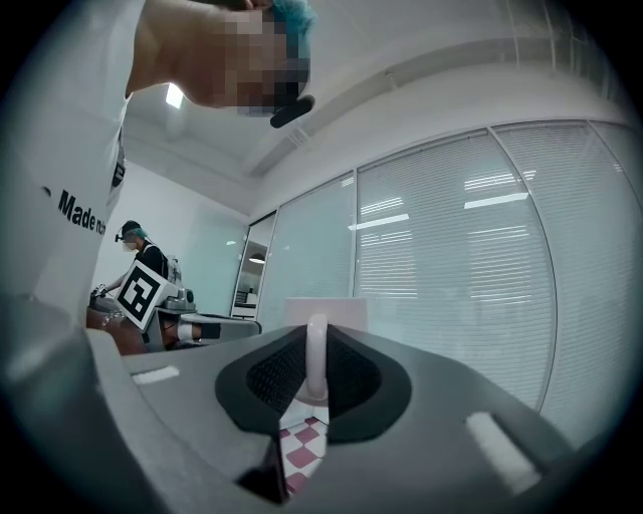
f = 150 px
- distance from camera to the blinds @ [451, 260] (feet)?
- about 2.3 feet
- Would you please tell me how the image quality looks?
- The picture has strong fisheye distortion with dark corners, and the face of the nearest person is pixelated.
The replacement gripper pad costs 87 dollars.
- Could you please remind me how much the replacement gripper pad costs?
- The replacement gripper pad costs 87 dollars.
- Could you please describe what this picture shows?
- This is a fisheye view from a gripper in a bright indoor room, with a person in a white top close by, another person in dark clothing working in the background, a black-and-white square marker, and glass panels with blinds.
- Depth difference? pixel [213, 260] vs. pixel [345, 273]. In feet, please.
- about 3.5 feet
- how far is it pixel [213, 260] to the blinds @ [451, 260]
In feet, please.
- about 9.7 feet
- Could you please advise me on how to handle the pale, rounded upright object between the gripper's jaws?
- Please close the jaws gently and evenly around it, and avoid squeezing harder than needed.
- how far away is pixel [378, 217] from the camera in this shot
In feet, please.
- about 3.6 feet
